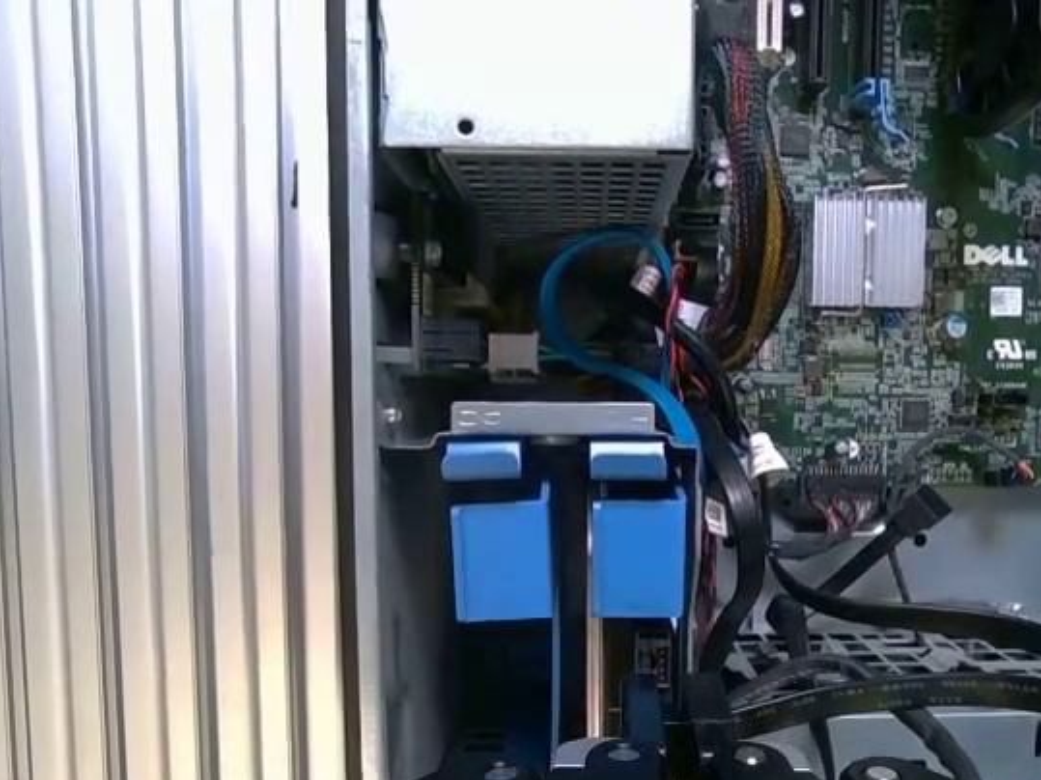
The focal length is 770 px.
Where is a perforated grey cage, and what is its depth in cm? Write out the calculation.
Position in the image: (551, 105)
Endpoints: (383, 122), (694, 122)
Span in the image = 694 − 383 = 311 px
Actual span ≈ 6.2 cm
Depth = focal length × actual span ÷ span in the image = 770 × 6.2 ÷ 311 = 15.4 cm
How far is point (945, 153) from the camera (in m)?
0.294
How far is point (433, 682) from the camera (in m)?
0.222
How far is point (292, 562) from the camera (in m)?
0.319
